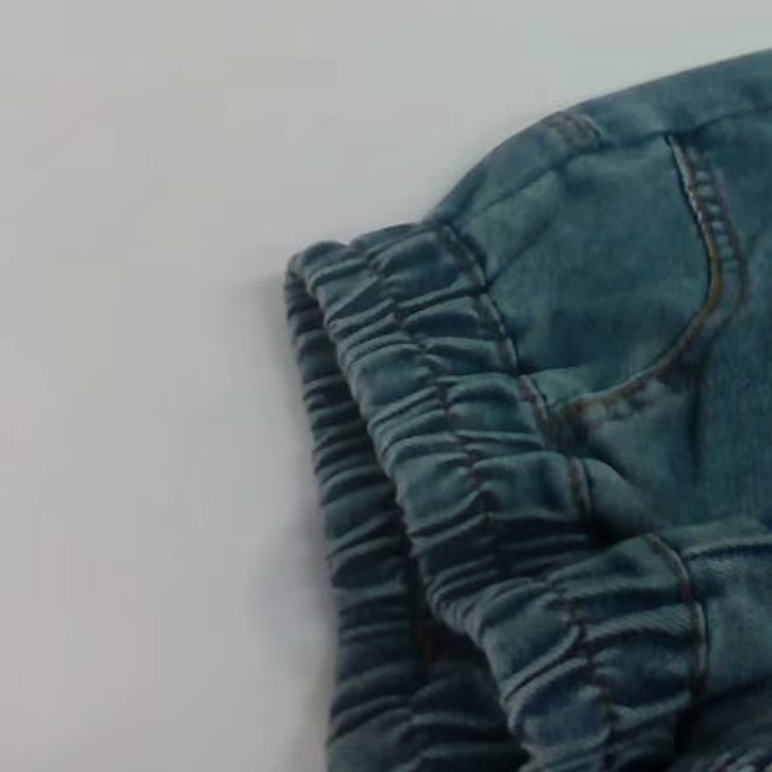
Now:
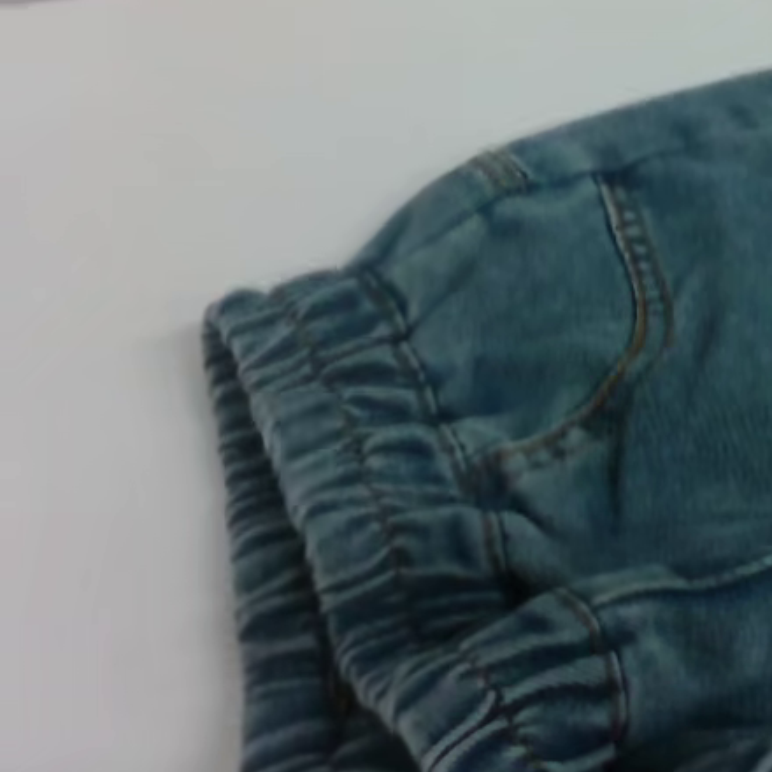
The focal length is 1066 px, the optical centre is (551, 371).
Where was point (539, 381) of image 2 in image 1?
[617, 335]
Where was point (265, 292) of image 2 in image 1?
[347, 243]
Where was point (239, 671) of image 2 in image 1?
[331, 614]
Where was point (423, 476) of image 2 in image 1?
[507, 424]
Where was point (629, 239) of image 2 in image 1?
[701, 198]
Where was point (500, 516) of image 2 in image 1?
[584, 463]
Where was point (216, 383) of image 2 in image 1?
[300, 332]
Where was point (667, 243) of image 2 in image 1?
[740, 202]
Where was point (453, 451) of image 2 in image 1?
[535, 401]
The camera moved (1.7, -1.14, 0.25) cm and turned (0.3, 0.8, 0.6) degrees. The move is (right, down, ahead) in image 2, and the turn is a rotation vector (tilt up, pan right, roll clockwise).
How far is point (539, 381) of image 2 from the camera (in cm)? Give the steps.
In image 1: (617, 335)
Lens distortion: small
With the camera's turn undone = (617, 335) rotated by (-0.3, -0.8, -0.6) degrees = (602, 340)
Disparity in x = 602 − 539 = 63 px
Pixels from centre = 602 − 551 = 51 px
Depth = (focal length × move right − pixels from centre × move ahead) / disparity = (1066 × 1.7 − 51 × 0.25) / 63 = (1812.2 − 12.75) / 63 = 1799.45 / 63 = 28.6 cm
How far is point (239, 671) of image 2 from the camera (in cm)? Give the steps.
In image 1: (331, 614)
Lens distortion: small
With the camera's turn undone = (331, 614) rotated by (-0.3, -0.8, -0.6) degrees = (318, 623)
Disparity in x = 318 − 239 = 79 px
Pixels from centre = 318 − 551 = -233 px
Depth = (focal length × move right − pixels from centre × move ahead) / disparity = (1066 × 1.7 − (-233) × 0.25) / 79 = (1812.2 − (-58.25)) / 79 = 1870.45 / 79 = 23.7 cm
